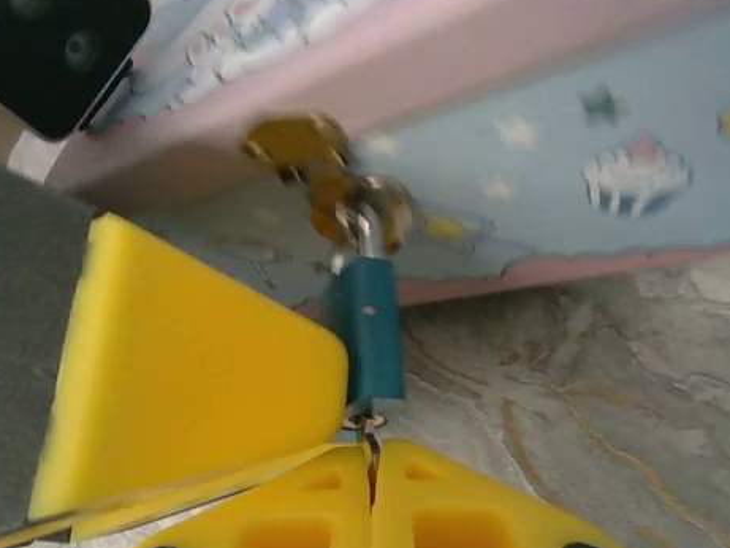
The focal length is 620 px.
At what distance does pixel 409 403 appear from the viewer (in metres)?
0.170

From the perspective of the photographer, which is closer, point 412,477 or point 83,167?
point 412,477

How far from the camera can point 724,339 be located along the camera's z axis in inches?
5.06

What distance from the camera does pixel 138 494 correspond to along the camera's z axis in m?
0.074

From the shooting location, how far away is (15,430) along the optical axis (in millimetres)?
66

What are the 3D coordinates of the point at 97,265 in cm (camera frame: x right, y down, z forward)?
(-3.1, -0.1, 7.1)

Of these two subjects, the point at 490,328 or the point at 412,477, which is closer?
the point at 412,477

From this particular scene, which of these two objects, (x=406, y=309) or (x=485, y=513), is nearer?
(x=485, y=513)

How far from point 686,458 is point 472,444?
0.048m

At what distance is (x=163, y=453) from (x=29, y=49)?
79 mm

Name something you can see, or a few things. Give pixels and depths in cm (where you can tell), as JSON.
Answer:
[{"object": "small blue-teal padlock", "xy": [371, 323], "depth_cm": 9.4}, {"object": "brass hasp", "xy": [326, 171]}, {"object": "grey marbled table", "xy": [678, 417], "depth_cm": 12.8}, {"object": "thin dark metal key", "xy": [369, 444], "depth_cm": 9.2}]

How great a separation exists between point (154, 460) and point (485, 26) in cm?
6.7

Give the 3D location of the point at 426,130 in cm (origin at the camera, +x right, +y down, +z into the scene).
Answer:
(1.0, -2.2, 9.5)

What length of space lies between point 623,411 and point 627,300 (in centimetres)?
2.6

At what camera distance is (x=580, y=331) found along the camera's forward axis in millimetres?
148

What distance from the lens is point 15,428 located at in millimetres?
66

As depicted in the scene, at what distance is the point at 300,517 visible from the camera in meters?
0.073

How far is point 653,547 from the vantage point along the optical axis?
0.401ft
